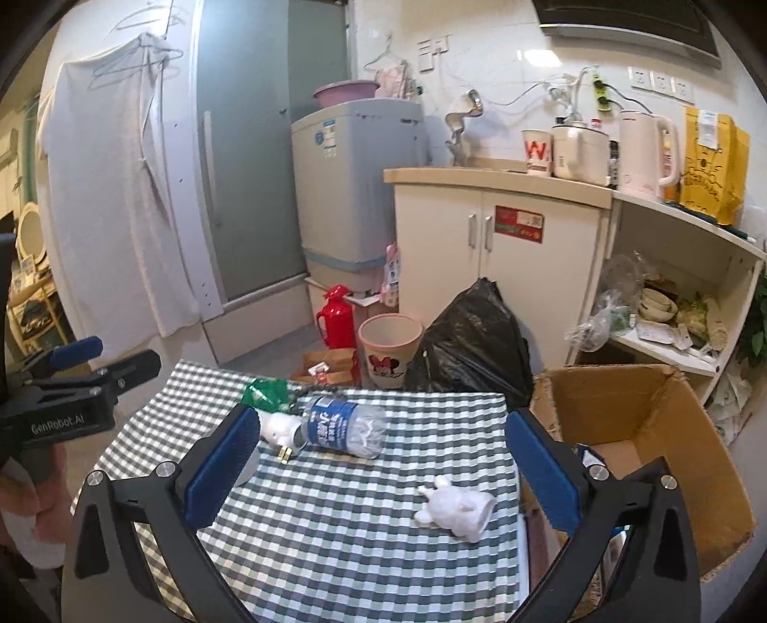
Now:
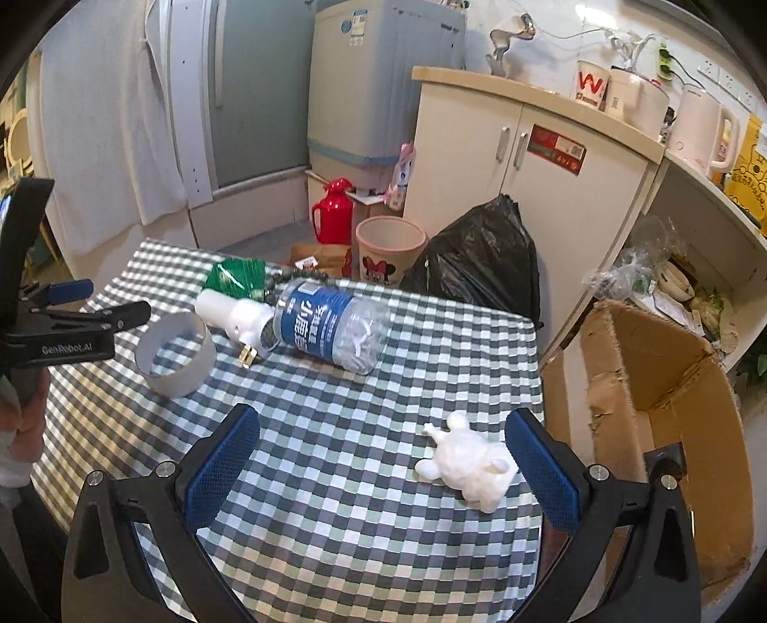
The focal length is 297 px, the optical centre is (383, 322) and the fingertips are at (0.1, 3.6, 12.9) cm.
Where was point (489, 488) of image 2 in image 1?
[466, 522]
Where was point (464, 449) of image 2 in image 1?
[446, 498]
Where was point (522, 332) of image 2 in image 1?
[495, 406]
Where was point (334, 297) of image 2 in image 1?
[343, 406]
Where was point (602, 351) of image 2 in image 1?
[544, 412]
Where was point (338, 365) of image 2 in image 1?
[352, 454]
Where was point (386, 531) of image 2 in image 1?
[398, 563]
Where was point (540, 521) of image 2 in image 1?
[517, 543]
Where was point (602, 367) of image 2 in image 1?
[548, 424]
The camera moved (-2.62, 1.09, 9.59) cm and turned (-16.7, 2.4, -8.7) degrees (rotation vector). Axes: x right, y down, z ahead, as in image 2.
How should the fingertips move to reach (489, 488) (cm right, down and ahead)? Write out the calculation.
Same point in image 1: (466, 522)
Lens distortion: too large to triangulate
Depth ≈ 15.5 cm
Right of the camera ≈ 6.6 cm
Down from the camera ≈ 10.4 cm
Offset = (right, down, depth) - fingertips = (6.6, 10.4, 15.5) - (0.1, 3.6, 12.9) = (6.5, 6.8, 2.6) cm
Is that point where the fingertips would close? no
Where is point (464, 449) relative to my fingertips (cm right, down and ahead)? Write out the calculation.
Same point in image 1: (446, 498)
Lens distortion: significant, but it mostly cancels in the depth
Corrected for the turn = (446, 498) rotated by (16.7, -2.4, 8.7) degrees = (409, 401)
Parallax in x = 409 - 464 = -55 px
Pixels from centre = 409 - 383 = 26 px
Depth = (focal length · move right - pixels from centre · move ahead) / parallax = (297 · (-2.62) - 26 · 9.59) / (-55) = (-778.14 - 249.34) / (-55) = -1027.48 / (-55) = 18.7 cm
Right of the camera ≈ 5.6 cm
Down from the camera ≈ 8.8 cm
Offset = (right, down, depth) - fingertips = (5.6, 8.8, 18.7) - (0.1, 3.6, 12.9) = (5.5, 5.2, 5.8) cm
Is that point where the fingertips would close? no
